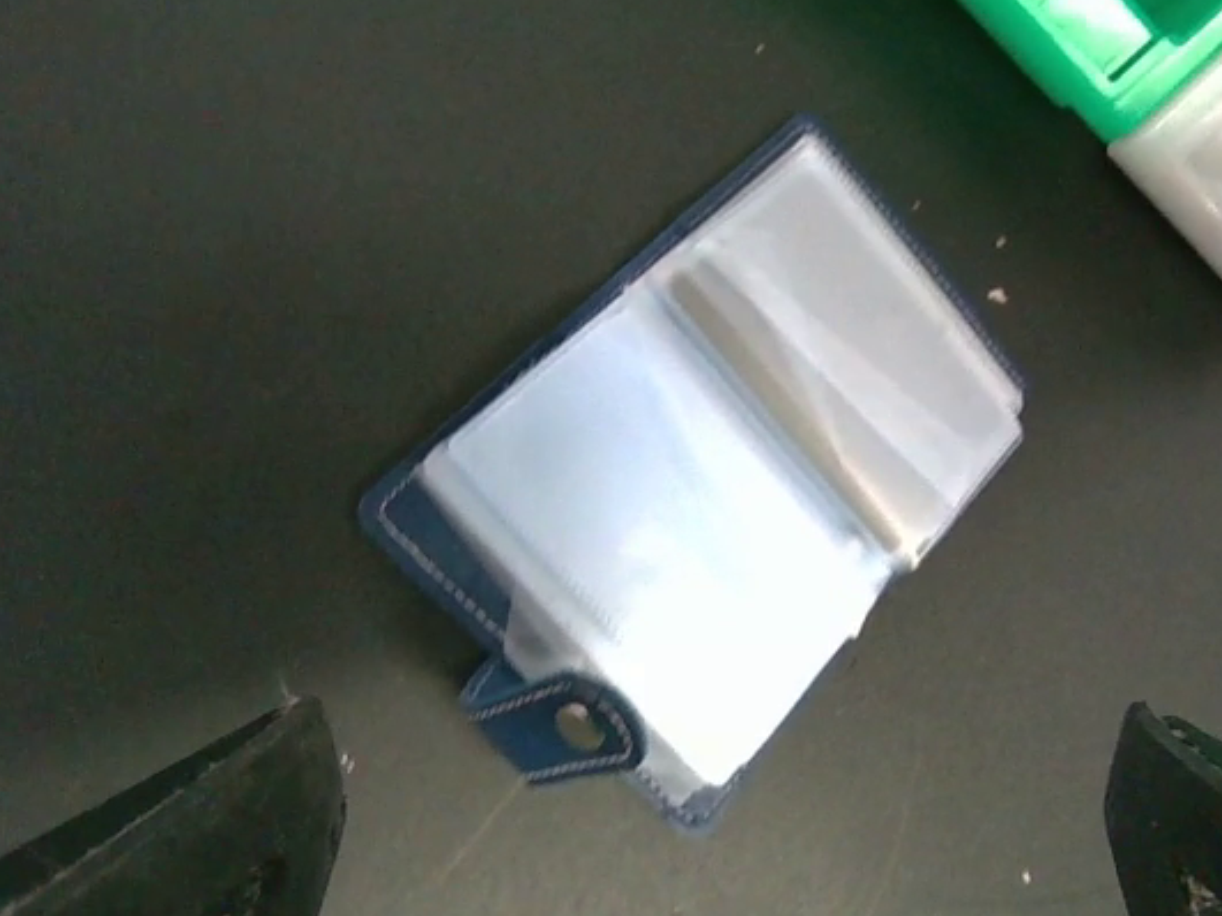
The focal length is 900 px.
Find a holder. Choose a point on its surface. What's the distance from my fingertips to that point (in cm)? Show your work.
Where the fingertips would meet: pixel (725, 759), depth ≈ 9.6 cm
Holder: pixel (696, 466), depth ≈ 20.7 cm
Forward = object depth - fingertip depth = 20.7 - 9.6 = 11.1 cm
Right of the fingertips ≈ -0.6 cm
Down from the fingertips ≈ -2.9 cm
Straight-line distance = √(forward² + right² + down²) = √(11.1² + (-0.6)² + (-2.9)²) = 11.5 cm
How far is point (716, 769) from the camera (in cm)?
19.7
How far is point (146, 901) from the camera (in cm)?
6.4
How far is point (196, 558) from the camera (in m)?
0.171
